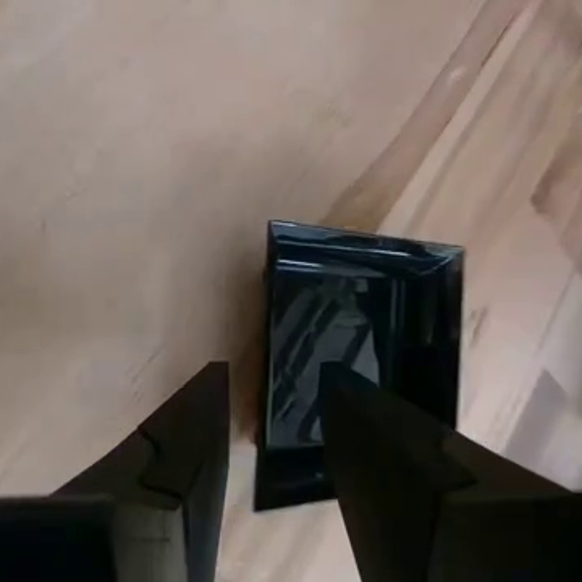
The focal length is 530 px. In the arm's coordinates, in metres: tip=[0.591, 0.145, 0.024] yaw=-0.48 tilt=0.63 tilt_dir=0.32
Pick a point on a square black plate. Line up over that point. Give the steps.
Square black plate: at (361, 350)
Going straight down, the gripper lands at: (236, 373)
Gap right in the image ≈ 0.034 m
Gap up in the image ≈ 0.005 m
Image right, in the arm's axes = (cos(yaw), sin(yaw)) = (cos(-0.48), sin(-0.48)) = (0.887, -0.462)
Image up, in the arm's axes = (-sin(yaw), cos(yaw)) = (0.462, 0.887)
Move = gap right · image right + gap up · image up = 0.034 · (0.887, -0.462) + 0.005 · (0.462, 0.887) = (0.032, -0.011) m
Goal = tip + move = (0.591, 0.145) + (0.032, -0.011) = (0.623, 0.134) m
Length of the move = √(0.032² + (-0.011)²) = 0.034 m
Lined up before the move (within 0.02 m)? 0.034 ≥ 0.02, so no
